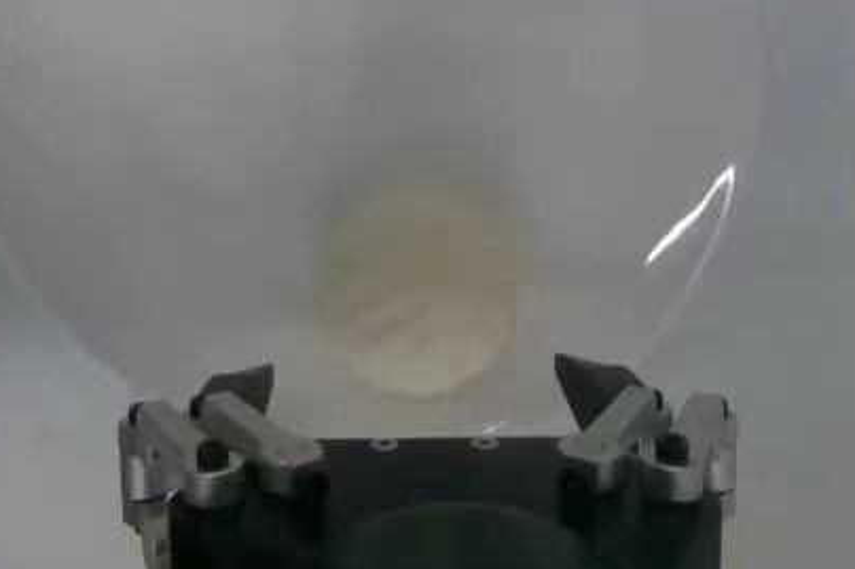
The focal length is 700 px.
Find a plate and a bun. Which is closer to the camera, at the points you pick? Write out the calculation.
Plate: at (128, 130), depth ≈ 25.1 cm
Bun: at (420, 288), depth ≈ 28.4 cm
Depths: 25.1 < 28.4
Closer to the camera: plate
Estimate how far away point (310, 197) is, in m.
0.271
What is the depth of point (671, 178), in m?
0.305
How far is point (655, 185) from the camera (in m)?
0.304
